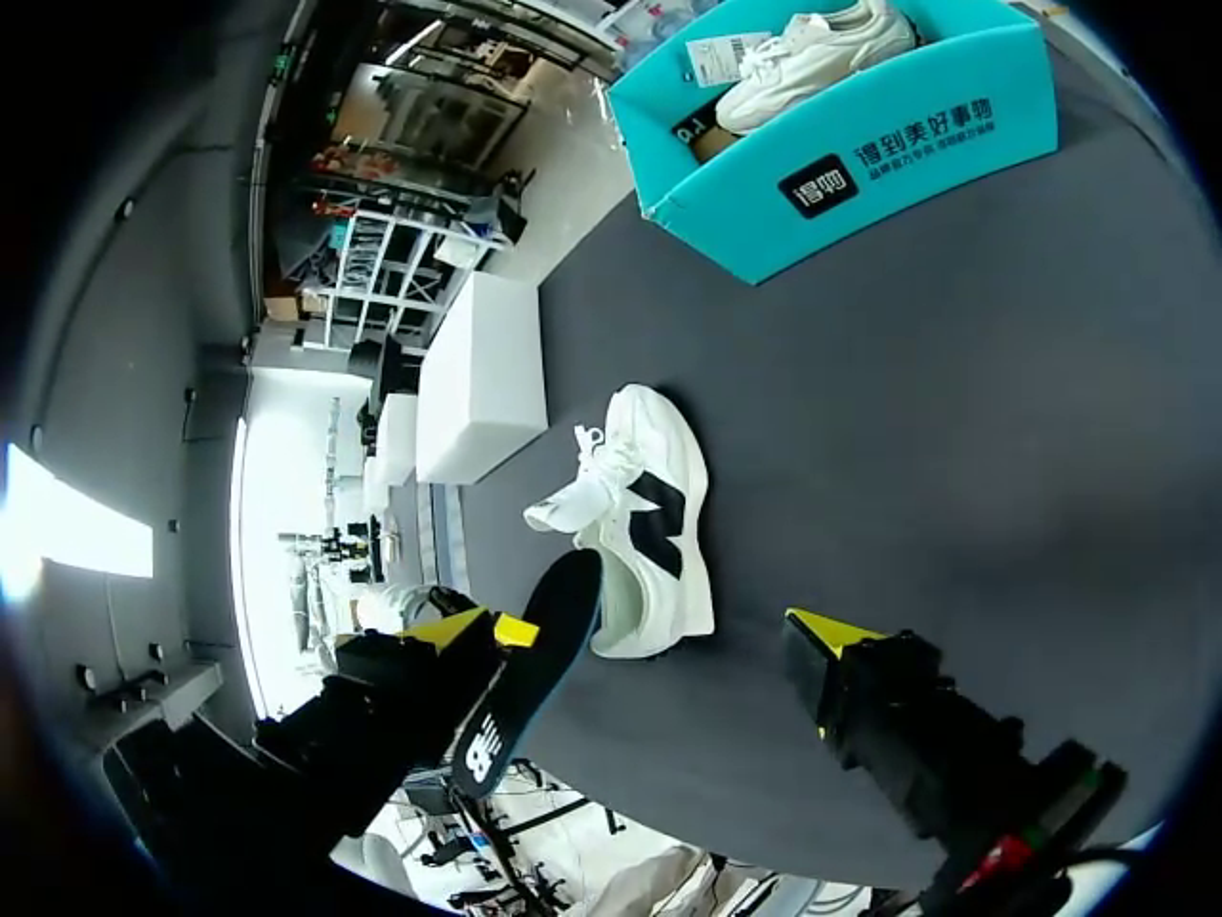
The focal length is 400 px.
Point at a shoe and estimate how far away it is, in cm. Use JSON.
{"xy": [631, 507], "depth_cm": 37.4}
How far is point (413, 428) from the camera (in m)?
1.474
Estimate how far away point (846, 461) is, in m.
0.305
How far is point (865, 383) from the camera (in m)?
0.293
